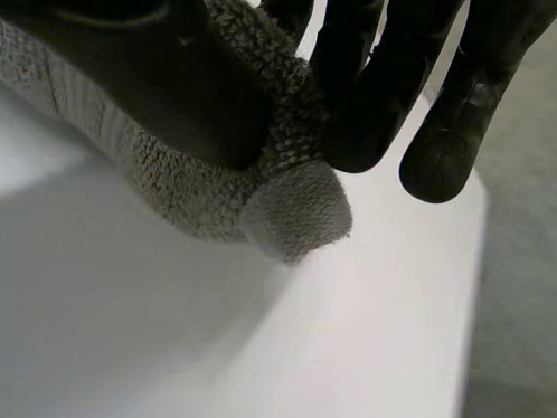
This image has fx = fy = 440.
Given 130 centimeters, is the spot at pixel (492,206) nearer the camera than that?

Yes

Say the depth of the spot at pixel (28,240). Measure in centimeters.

17 centimeters

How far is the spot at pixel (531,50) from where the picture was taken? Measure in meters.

0.53 meters

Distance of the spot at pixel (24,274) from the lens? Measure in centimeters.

16 centimeters

